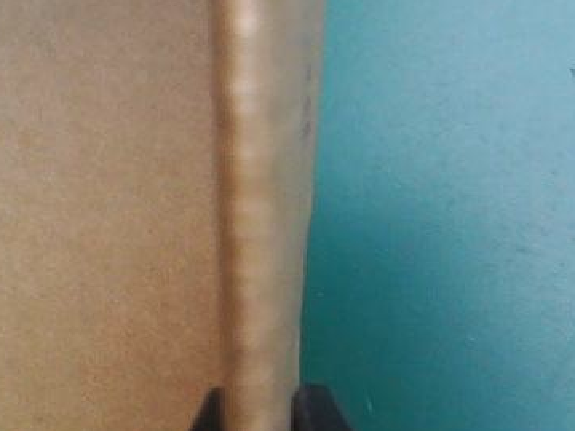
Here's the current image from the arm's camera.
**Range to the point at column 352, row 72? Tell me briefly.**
The point at column 352, row 72 has a depth from the camera of 13.9 in.

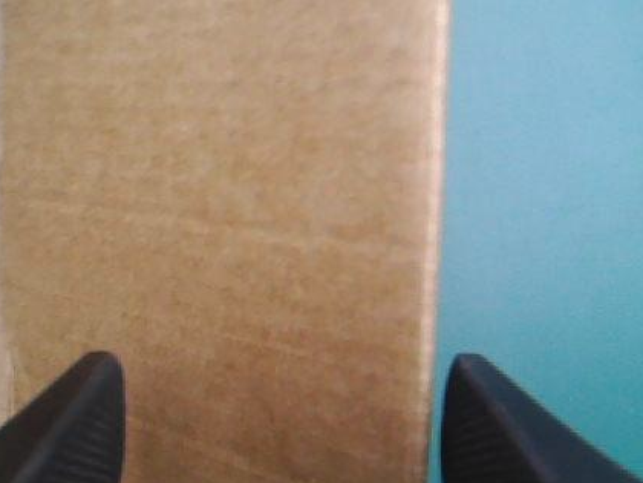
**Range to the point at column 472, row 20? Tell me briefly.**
The point at column 472, row 20 has a depth from the camera of 8.4 in.

